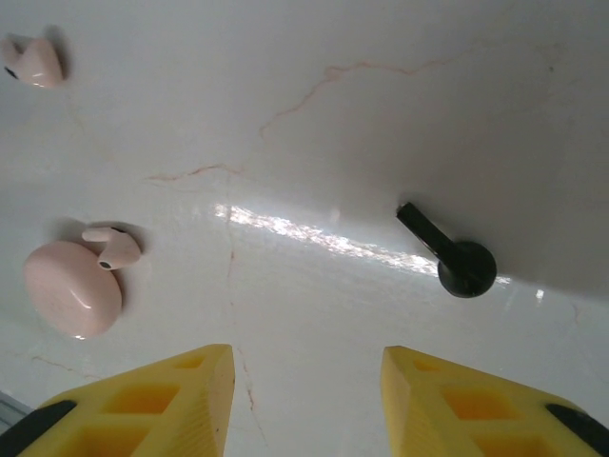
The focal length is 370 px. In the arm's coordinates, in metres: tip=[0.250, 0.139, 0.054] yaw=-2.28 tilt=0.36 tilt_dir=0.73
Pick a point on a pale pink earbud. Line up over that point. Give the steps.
Pale pink earbud: at (121, 252)
Spot straight below the gripper: (349, 281)
Gap right in the image ≈ -0.094 m
Gap up in the image ≈ -0.003 m
Image right, in the arm's axes = (cos(yaw), sin(yaw)) = (cos(-2.28), sin(-2.28)) = (-0.651, -0.759)
Image up, in the arm's axes = (-sin(yaw), cos(yaw)) = (0.759, -0.651)
Move = gap right × image right + gap up × image up = -0.094 × (-0.651, -0.759) + (-0.003) × (0.759, -0.651) = (0.059, 0.073) m
Target = tip + move = (0.250, 0.139) + (0.059, 0.073) = (0.309, 0.212) m
Distance to move = √(0.059² + 0.073²) = 0.094 m
Already lined up (within 0.02 m)? 0.094 ≥ 0.02, so no
